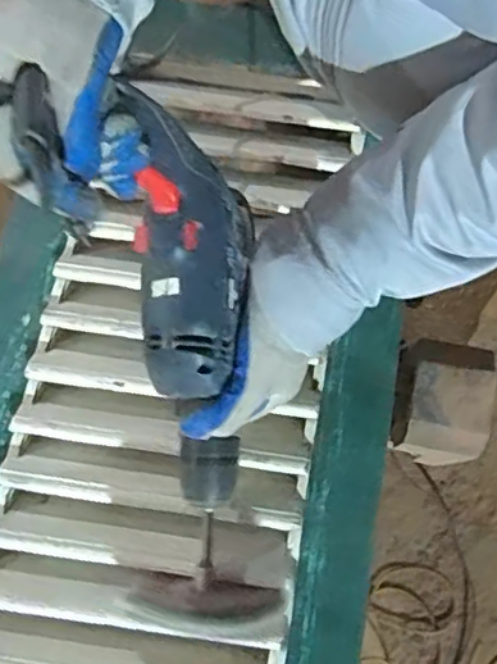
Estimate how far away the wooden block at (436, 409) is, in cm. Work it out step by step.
Edge pixels: (441, 340), (441, 466)
Actual size ≈ 10.0 cm
Size in the image = 466 - 340 = 126 px
Focal length ≈ 720 px
Distance from the camera = focal length * actual size / size in the image = 720 * 10.0 / 126 = 57.1 cm
